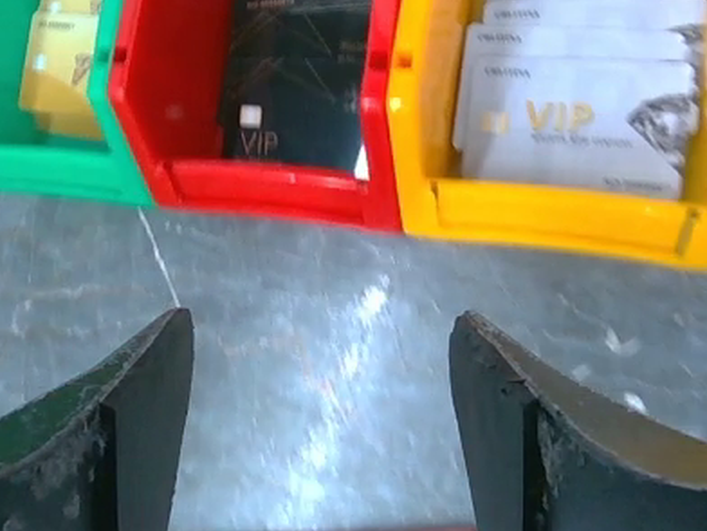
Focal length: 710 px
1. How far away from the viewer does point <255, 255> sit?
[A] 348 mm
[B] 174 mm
A
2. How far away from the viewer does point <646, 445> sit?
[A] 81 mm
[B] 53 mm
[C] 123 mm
A
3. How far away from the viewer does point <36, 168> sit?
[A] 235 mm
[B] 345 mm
B
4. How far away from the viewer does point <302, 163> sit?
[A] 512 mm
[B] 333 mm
B
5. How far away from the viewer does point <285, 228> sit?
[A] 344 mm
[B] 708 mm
A
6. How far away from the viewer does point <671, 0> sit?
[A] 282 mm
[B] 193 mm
A
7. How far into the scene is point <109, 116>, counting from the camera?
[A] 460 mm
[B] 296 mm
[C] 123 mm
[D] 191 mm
B
